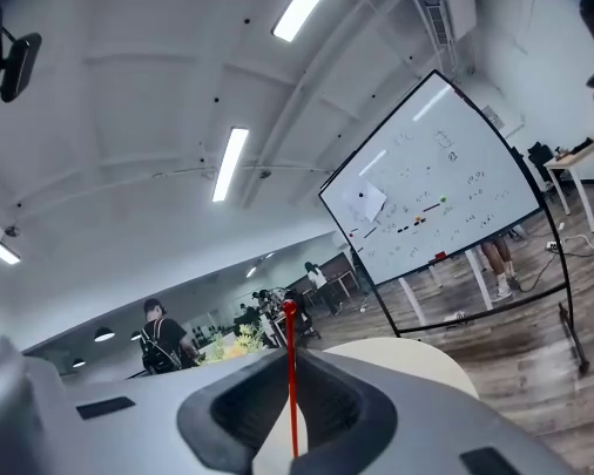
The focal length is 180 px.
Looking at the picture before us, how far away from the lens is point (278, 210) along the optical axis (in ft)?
14.835

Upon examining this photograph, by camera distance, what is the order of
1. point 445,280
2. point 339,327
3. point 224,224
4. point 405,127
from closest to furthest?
point 405,127 → point 445,280 → point 339,327 → point 224,224

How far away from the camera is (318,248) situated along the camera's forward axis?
201.97 inches

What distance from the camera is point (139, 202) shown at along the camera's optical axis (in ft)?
7.726

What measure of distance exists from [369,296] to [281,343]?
223.9 centimetres

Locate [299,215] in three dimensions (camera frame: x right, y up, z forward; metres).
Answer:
(0.079, 0.613, 4.857)

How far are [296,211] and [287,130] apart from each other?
240.0 cm

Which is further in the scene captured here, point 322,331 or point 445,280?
point 322,331

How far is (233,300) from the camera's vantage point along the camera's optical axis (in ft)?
12.747

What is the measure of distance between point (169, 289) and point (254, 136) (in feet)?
9.139

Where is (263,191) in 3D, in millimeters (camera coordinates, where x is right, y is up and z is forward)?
(-761, 1056, 4011)

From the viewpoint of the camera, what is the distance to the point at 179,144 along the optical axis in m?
2.074

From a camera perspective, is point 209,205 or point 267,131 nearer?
point 267,131

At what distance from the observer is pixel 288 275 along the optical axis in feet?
15.233

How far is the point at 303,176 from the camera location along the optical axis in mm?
4285

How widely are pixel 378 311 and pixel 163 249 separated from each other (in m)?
3.874

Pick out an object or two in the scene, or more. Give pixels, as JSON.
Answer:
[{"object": "stick", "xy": [290, 382]}]

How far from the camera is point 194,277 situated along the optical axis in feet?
8.805
